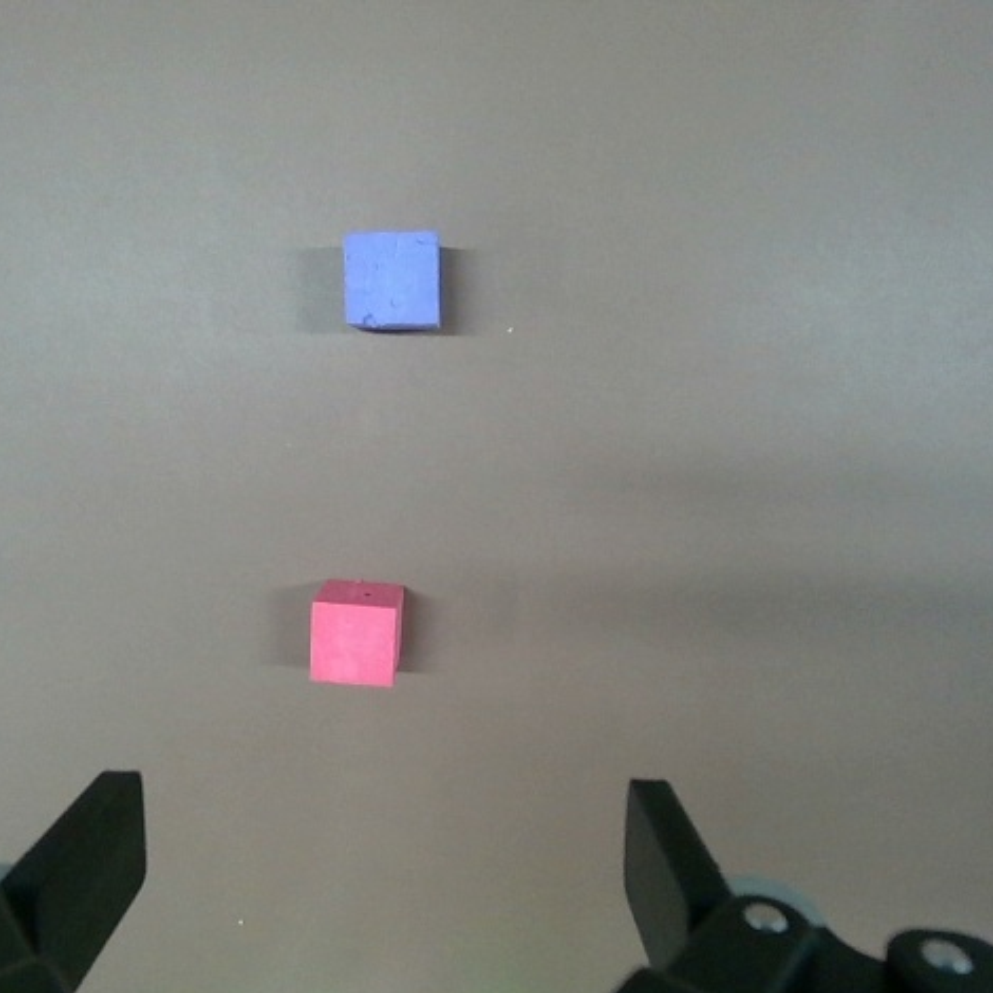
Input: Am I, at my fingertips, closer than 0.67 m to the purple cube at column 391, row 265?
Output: yes
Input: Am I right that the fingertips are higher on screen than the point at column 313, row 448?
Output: no
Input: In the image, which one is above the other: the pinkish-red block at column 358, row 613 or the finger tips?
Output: the pinkish-red block at column 358, row 613
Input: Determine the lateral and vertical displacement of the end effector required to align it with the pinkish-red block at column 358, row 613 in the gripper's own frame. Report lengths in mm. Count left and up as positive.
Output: (46, -42)
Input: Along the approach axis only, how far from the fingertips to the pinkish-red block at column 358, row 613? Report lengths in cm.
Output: 40.7
